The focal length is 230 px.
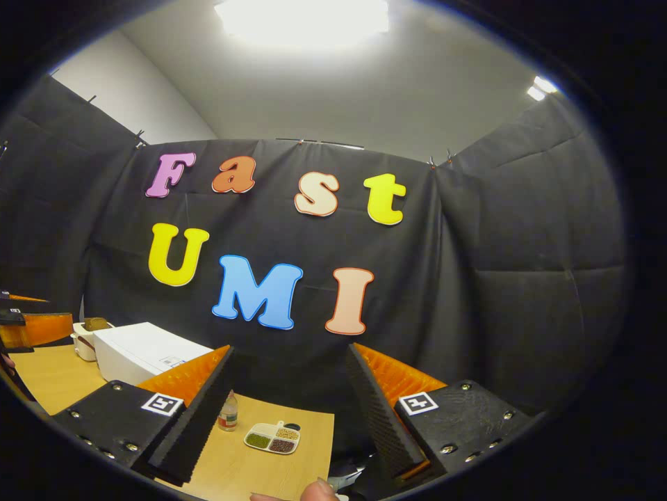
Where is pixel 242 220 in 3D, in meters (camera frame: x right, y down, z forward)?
(-0.383, -0.150, 0.882)

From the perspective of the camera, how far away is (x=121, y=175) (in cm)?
83.5

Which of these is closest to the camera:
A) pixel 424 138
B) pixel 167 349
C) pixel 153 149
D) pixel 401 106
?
pixel 167 349

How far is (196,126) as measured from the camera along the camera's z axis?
2.100 m

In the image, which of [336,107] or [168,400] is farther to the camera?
[336,107]

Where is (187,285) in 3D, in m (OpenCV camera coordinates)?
(-0.612, 0.170, 0.783)

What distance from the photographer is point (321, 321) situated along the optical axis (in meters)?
0.795

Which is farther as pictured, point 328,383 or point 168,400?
point 328,383

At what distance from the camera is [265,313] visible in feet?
2.599

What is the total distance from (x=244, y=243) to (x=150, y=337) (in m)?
0.571

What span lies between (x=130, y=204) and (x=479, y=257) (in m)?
1.618

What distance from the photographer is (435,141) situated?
2364 mm

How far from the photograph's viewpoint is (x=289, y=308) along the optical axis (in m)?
0.803

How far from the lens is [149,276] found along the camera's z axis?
755 mm

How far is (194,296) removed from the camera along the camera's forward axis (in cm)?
77.5

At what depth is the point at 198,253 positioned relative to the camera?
82.0cm

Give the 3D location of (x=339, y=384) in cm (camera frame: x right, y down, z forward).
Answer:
(5.0, 58.4, 71.8)

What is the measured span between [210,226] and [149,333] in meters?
0.579

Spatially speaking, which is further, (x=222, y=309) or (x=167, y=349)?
(x=222, y=309)

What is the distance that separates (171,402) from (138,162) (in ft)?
5.225

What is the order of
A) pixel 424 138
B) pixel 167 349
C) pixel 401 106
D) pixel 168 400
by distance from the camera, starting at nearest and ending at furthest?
1. pixel 168 400
2. pixel 167 349
3. pixel 401 106
4. pixel 424 138

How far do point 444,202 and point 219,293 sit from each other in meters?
1.042

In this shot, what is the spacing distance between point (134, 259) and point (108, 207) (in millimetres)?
499
